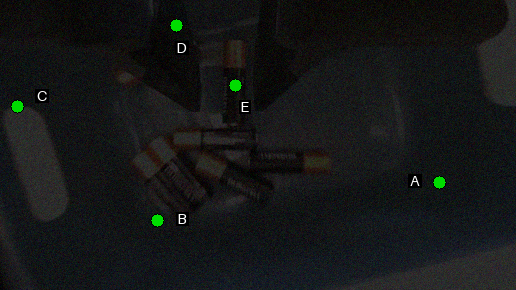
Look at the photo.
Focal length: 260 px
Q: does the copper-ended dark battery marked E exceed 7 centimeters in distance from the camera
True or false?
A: true
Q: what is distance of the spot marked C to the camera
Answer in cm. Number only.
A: 11.2
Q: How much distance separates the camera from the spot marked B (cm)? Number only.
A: 16.0
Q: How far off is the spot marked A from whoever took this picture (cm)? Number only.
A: 12.9
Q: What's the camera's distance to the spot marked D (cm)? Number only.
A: 7.7
